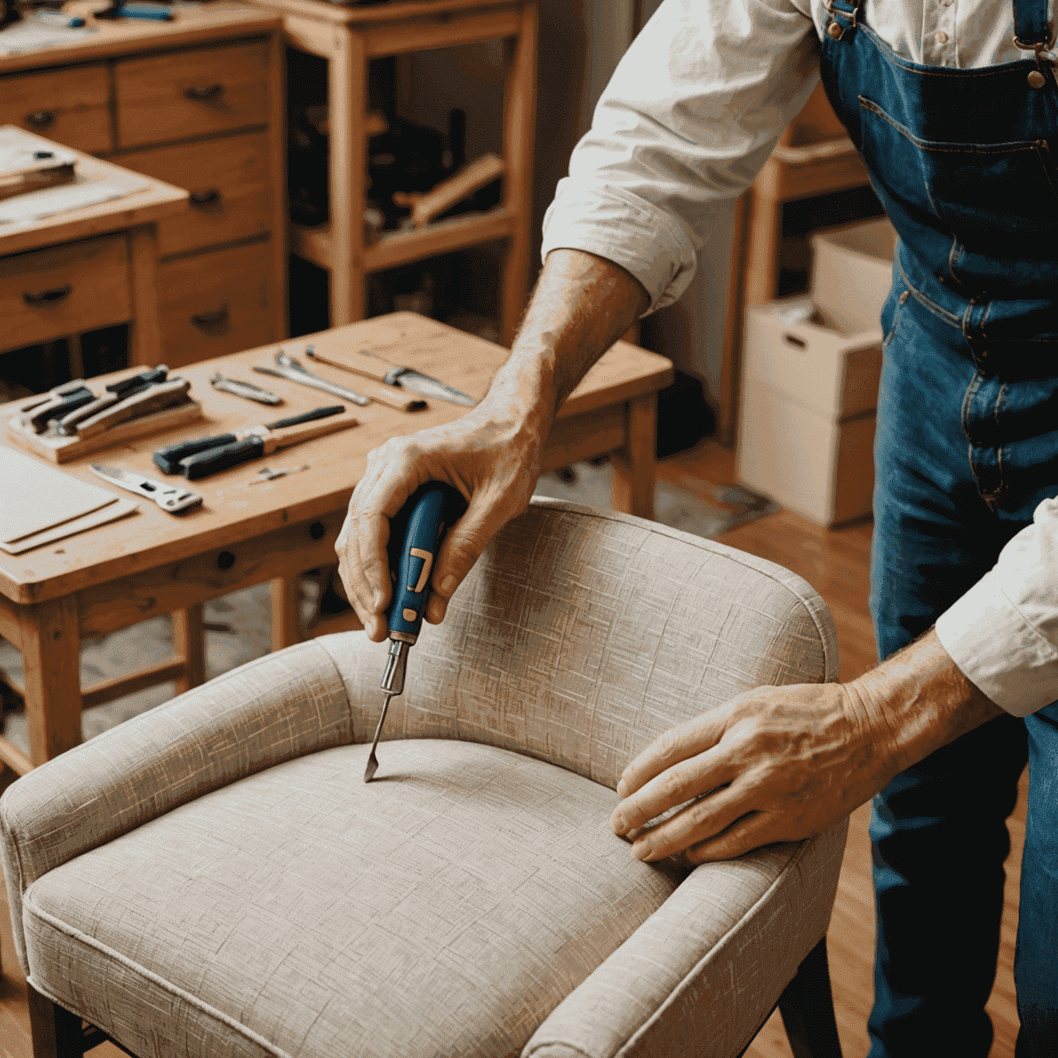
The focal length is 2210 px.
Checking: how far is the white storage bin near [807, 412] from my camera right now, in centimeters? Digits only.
321
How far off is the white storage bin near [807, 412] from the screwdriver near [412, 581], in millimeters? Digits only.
1641
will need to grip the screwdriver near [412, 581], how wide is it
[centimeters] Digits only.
3
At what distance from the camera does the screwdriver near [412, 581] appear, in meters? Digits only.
1.66
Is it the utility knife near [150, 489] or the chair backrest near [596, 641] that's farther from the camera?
utility knife
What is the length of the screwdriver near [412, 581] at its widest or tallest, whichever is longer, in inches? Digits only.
9
